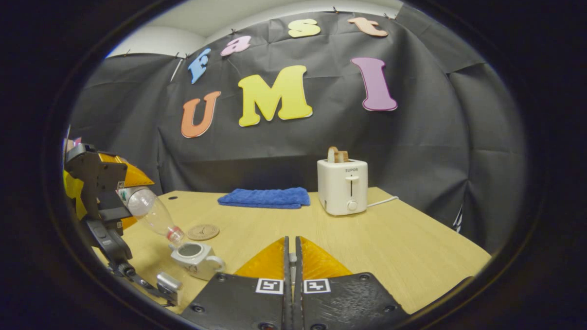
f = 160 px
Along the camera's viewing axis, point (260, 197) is 63.8 centimetres out.
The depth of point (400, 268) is 16.1 centimetres.
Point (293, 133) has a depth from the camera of 70.3 centimetres.
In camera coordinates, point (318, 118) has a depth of 66.0 centimetres.
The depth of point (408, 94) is 51.2 centimetres.
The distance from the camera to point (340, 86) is 61.0 centimetres.
